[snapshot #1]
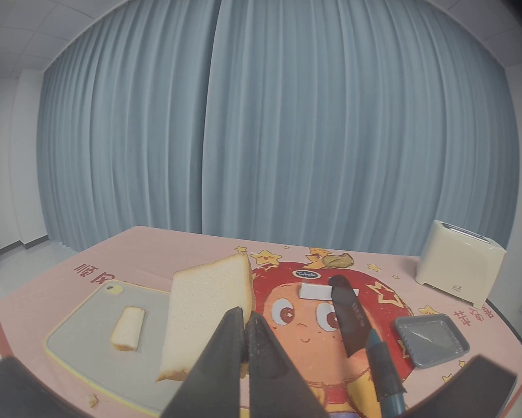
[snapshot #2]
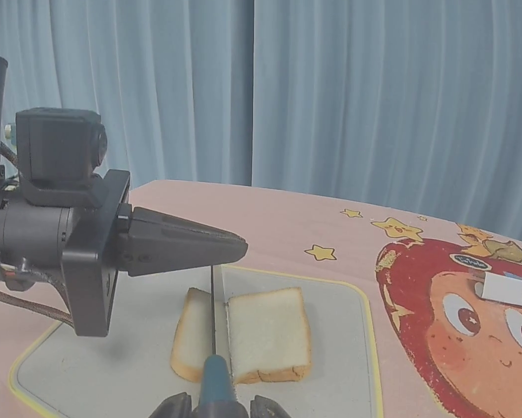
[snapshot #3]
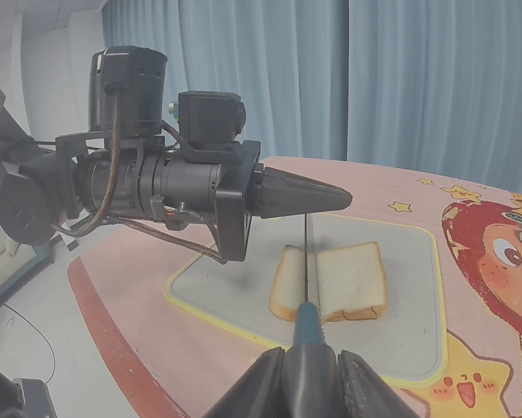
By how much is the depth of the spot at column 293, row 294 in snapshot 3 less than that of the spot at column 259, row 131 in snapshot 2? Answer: 76 centimeters.
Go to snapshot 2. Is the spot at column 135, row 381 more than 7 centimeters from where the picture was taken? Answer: Yes.
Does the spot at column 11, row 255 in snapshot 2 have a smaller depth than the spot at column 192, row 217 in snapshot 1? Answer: Yes.
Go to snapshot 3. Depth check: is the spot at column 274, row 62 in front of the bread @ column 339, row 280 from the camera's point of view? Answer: No.
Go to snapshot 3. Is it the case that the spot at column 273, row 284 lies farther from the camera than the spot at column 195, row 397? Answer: Yes.
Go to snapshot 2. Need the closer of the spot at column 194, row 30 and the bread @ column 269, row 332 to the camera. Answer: The bread @ column 269, row 332.
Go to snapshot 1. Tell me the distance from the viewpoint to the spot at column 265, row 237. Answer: 100 centimeters.
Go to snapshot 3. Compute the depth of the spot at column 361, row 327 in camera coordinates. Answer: 13 centimeters.
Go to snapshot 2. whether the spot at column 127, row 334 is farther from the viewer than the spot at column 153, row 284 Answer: No.
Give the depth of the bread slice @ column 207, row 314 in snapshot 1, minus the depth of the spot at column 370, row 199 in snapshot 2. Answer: -81 centimeters.
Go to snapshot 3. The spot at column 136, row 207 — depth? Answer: 15 centimeters.
